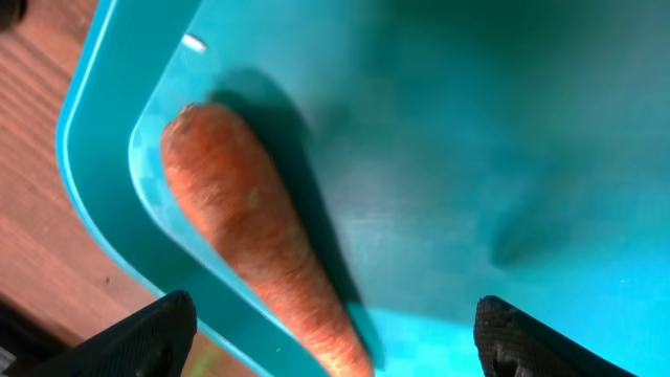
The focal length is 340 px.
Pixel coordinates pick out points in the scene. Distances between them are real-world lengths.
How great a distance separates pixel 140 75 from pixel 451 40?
8.8 centimetres

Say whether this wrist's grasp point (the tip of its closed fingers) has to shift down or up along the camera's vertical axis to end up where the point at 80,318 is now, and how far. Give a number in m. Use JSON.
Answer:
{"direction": "down", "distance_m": 0.044}

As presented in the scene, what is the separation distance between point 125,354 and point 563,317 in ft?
0.408

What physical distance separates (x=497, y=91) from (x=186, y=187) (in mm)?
82

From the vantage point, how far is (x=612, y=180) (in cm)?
8.6

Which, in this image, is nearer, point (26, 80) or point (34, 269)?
point (26, 80)

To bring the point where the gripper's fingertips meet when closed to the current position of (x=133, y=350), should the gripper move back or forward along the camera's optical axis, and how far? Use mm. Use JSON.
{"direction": "back", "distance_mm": 27}

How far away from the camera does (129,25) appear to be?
0.086 m

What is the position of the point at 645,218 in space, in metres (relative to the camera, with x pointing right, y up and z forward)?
(0.081, -0.008, 0.088)

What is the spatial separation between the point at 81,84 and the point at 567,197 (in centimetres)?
13.7

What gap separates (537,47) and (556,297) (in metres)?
0.077

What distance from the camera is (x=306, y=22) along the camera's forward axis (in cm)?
8.6

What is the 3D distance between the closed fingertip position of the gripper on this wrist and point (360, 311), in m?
0.042

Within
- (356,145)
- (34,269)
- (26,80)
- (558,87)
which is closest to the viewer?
(558,87)

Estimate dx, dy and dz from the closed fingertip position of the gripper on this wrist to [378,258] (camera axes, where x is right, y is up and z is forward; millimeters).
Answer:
(16, 10, 22)

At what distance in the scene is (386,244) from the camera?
114mm

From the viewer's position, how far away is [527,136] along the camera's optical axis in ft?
0.282

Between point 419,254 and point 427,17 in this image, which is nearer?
point 427,17

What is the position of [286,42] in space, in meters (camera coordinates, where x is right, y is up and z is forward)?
(-0.013, 0.039, 0.090)

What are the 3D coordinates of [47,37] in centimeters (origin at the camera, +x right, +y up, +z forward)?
(-9.5, 5.0, 11.1)

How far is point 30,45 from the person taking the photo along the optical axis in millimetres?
114

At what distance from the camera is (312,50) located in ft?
0.293

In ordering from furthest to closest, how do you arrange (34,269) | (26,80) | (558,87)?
(34,269), (26,80), (558,87)

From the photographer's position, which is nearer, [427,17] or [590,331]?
[427,17]

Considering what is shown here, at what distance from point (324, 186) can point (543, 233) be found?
0.066 metres

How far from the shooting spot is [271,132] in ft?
0.341

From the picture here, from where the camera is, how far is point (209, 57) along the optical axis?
97mm
